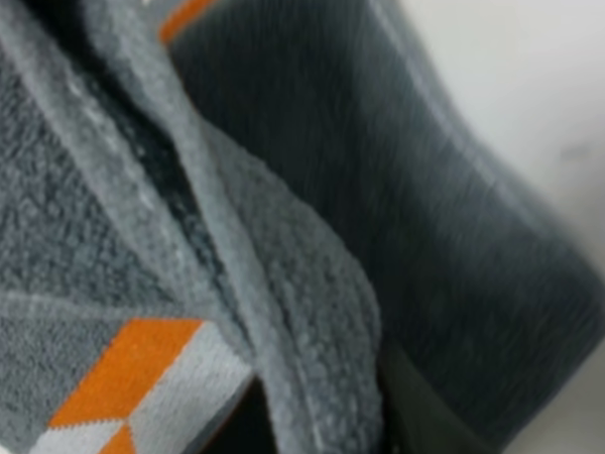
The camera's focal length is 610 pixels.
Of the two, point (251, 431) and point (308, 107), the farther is point (308, 107).
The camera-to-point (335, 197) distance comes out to 19.8 centimetres.
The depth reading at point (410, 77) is 19.4 centimetres.
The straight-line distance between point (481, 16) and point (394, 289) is 9.7 centimetres.
